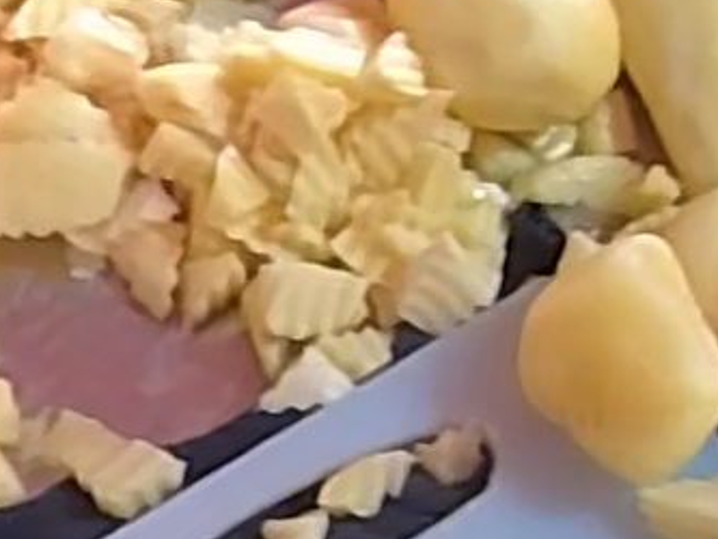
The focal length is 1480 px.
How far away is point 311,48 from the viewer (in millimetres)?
465

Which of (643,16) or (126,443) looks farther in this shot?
(643,16)

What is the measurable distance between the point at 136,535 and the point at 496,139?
0.174 m

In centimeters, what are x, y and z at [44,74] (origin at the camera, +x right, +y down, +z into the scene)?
(-9.8, -6.1, 46.9)

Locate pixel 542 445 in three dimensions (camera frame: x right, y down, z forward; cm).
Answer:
(5.5, 5.3, 43.9)

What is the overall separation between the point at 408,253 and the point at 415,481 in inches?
2.76

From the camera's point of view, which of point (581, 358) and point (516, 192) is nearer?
point (581, 358)

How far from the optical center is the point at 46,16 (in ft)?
1.559

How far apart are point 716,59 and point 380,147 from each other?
114 mm

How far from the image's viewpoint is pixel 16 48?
1.563ft

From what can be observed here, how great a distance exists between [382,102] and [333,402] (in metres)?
0.093

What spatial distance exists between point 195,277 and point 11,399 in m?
0.067

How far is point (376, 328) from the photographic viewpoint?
1.506ft

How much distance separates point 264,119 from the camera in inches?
18.25

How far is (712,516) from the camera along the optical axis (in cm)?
41.0

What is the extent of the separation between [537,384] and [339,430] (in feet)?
0.199

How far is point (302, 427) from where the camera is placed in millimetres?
439

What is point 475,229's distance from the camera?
0.467 metres

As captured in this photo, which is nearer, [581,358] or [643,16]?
[581,358]

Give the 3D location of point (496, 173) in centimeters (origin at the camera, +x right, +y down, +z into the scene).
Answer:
(4.6, -3.2, 49.2)

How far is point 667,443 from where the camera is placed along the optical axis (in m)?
0.413
